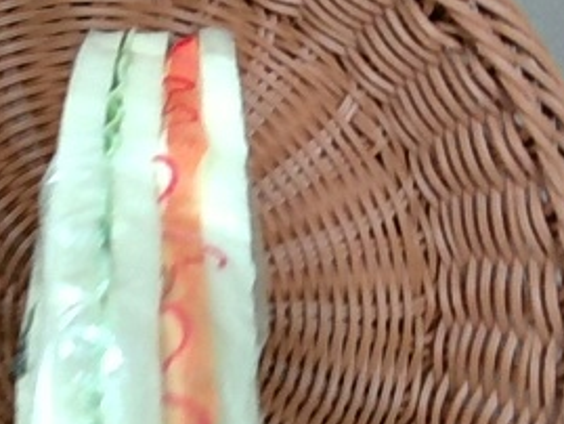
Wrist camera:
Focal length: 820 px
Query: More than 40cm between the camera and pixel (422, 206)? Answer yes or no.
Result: no
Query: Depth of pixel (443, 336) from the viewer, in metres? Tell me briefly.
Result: From where the picture was taken, pixel (443, 336) is about 0.282m away.
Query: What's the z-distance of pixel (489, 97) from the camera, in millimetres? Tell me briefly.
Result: Pixel (489, 97) has a depth from the camera of 242mm.
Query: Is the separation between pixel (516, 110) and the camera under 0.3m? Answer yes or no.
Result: yes
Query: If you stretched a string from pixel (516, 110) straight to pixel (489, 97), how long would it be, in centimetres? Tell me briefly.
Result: Straight-line distance, pixel (516, 110) to pixel (489, 97): 0.9cm.
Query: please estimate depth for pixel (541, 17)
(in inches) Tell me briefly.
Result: Pixel (541, 17) is at a depth of 11.2in.
